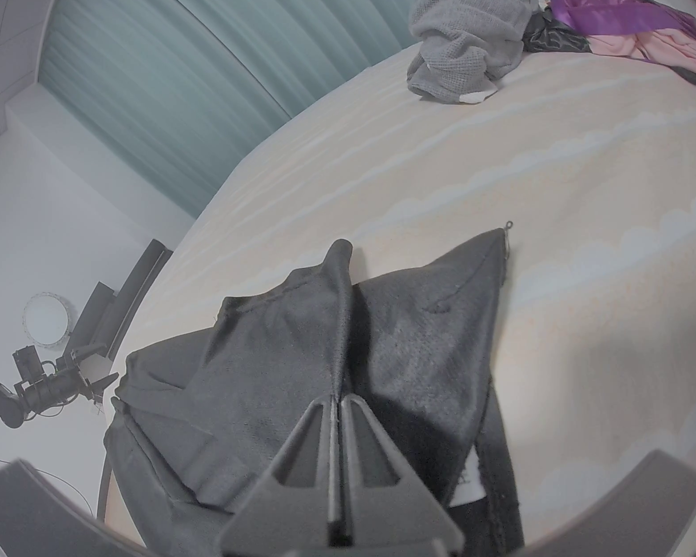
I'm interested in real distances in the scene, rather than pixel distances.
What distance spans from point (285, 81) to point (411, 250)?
153.4 centimetres

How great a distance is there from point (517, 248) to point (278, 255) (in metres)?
0.190

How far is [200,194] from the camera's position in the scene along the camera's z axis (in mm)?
1887

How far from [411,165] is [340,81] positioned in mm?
1356

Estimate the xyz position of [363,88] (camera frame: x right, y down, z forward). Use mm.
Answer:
(48, -483, 486)

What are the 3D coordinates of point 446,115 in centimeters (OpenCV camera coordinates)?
(9.9, -15.9, 18.9)

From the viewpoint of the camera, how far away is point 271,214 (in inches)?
11.44

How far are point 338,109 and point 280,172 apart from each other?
233 mm

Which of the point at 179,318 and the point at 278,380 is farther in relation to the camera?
the point at 179,318

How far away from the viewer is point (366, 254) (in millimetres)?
147

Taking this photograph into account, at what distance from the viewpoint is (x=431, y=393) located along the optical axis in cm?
7.7

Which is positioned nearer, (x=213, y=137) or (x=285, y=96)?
(x=285, y=96)

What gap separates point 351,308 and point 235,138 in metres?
1.827

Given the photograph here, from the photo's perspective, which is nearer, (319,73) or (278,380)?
(278,380)

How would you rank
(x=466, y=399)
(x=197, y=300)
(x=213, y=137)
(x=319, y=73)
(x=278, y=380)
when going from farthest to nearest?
(x=213, y=137) → (x=319, y=73) → (x=197, y=300) → (x=278, y=380) → (x=466, y=399)

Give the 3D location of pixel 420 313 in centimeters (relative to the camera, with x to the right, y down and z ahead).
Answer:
(3.0, 1.5, 9.4)

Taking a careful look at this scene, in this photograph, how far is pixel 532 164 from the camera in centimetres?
10.9

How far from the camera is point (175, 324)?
0.990 feet

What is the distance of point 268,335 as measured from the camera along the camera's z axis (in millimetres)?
139

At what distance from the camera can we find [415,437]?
0.238 ft

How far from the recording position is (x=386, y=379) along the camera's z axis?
8.9cm

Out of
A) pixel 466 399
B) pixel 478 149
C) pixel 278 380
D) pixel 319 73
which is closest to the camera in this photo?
pixel 466 399

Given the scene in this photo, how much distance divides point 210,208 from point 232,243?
0.570 meters
